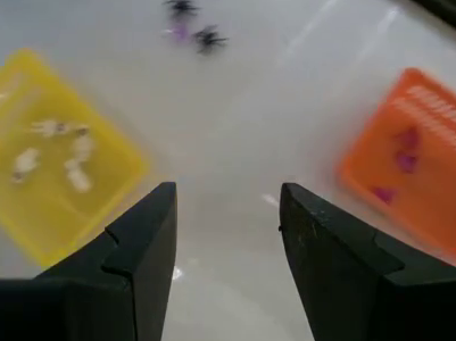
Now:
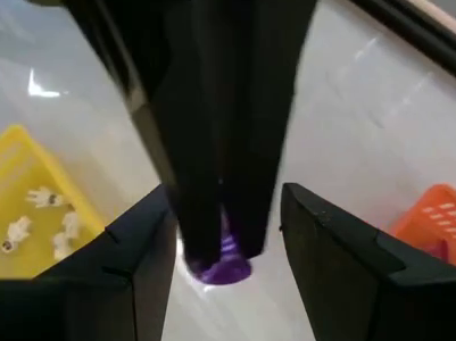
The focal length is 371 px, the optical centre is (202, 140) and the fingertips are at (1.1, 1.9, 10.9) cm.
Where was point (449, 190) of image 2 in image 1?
[418, 73]
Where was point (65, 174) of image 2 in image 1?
[77, 94]
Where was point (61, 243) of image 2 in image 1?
[74, 168]
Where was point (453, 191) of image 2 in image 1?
[421, 74]
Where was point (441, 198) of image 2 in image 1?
[412, 81]
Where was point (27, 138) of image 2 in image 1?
[36, 61]
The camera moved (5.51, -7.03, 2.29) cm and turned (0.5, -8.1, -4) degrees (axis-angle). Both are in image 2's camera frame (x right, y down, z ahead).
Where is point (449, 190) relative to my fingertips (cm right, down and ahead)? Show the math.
Same point in image 1: (418, 73)
Lens distortion: small
Corrected for the turn = (418, 73) rotated by (-0.5, 8.1, 4) degrees = (499, 88)
Shift in y = 88 - 190 = -102 px
Pixels from centre = 88 - 140 = -52 px
Depth = (focal length * move down - pixels from centre * move ahead) / shift = (371 * (-7.03) - (-52) * 2.29) / (-102) = (-2608.13 - (-119.08)) / (-102) = -2489.05 / (-102) = 24.4 cm
Right of the camera ~ 16.5 cm
Down from the camera ~ 3.3 cm
From the fingertips = (right, down, depth) - fingertips = (16.5, 3.3, 24.4) - (1.1, 1.9, 10.9) = (15.4, 1.4, 13.5) cm
Between the fingers? no
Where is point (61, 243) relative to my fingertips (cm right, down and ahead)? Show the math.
Same point in image 1: (74, 168)
Lens distortion: small
Corrected for the turn = (74, 168) rotated by (-0.5, 8.1, 4) degrees = (129, 163)
Shift in y = 163 - 243 = -80 px
Pixels from centre = 163 - 140 = 23 px
Depth = (focal length * move down - pixels from centre * move ahead) / shift = (371 * (-7.03) - 23 * 2.29) / (-80) = (-2608.13 - 52.67) / (-80) = -2660.8 / (-80) = 33.3 cm
Right of the camera = (x - centre x) * depth / focal length = (61 - 202) * 33.3 / 371 = -12.7 cm
Down from the camera = (y - centre y) * depth / focal length = (243 - 140) * 33.3 / 371 = 9.2 cm
From the fingertips = (right, down, depth) - fingertips = (-12.7, 9.2, 33.3) - (1.1, 1.9, 10.9) = (-13.8, 7.3, 22.4) cm
Between the fingers? no
